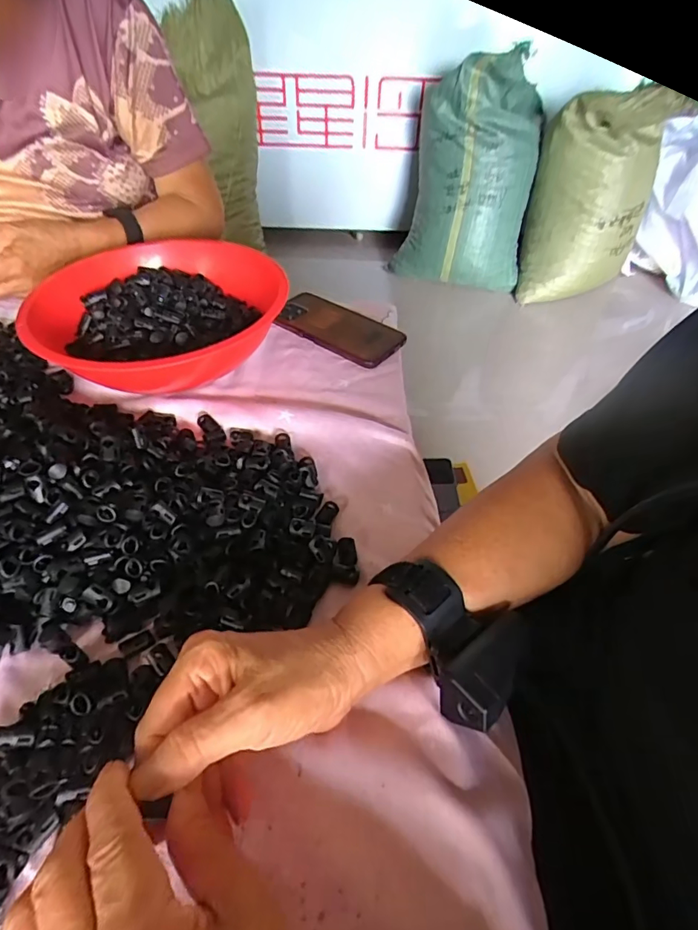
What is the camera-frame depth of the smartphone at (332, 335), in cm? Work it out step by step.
Edges: (285, 305), (396, 353)
True span across the view ≈ 14.3 cm
Span in the image = √((396 - 285)² + (353 - 305)²) = 121 px
Focal length ≈ 480 px
Depth = focal length × true span / span in the image = 480 × 14.3 / 121 = 56.7 cm
